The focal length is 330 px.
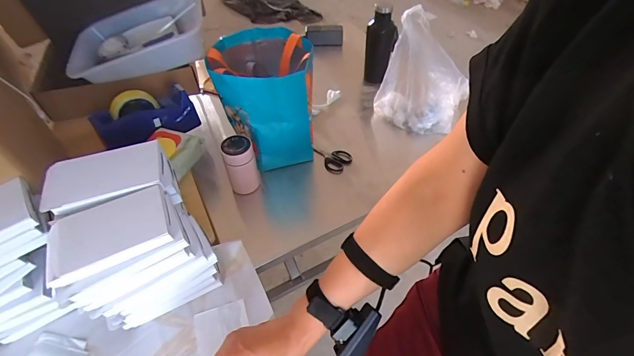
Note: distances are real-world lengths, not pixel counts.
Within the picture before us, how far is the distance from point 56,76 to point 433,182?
86.6 cm

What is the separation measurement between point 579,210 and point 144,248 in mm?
432

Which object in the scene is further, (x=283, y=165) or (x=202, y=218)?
(x=283, y=165)

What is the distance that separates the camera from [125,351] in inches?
19.16

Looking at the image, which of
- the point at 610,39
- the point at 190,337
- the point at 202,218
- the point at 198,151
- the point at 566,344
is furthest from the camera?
the point at 198,151

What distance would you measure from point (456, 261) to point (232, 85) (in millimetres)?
495

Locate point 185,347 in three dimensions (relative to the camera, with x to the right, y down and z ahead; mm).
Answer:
(-194, 251, 486)

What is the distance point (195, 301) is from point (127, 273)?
0.498 feet

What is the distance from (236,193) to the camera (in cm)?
73.8

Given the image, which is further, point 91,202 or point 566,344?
point 91,202

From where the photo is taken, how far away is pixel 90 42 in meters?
0.908

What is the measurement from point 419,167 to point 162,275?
36.2 cm

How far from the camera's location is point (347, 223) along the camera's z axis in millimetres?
694

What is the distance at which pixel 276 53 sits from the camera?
2.663ft

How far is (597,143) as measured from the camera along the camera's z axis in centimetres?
19.1

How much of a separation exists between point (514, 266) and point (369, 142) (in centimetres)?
63.2

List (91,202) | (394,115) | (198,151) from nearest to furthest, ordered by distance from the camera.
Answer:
(91,202)
(198,151)
(394,115)

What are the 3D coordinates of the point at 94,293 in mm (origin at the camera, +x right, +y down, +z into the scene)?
(-272, 142, 403)

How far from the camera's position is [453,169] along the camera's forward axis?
332 mm

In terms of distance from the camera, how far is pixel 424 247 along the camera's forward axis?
0.381 meters

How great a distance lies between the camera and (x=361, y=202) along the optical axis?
726mm

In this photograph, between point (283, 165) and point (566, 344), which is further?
point (283, 165)

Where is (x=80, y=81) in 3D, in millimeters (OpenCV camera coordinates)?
(-573, -235, 797)
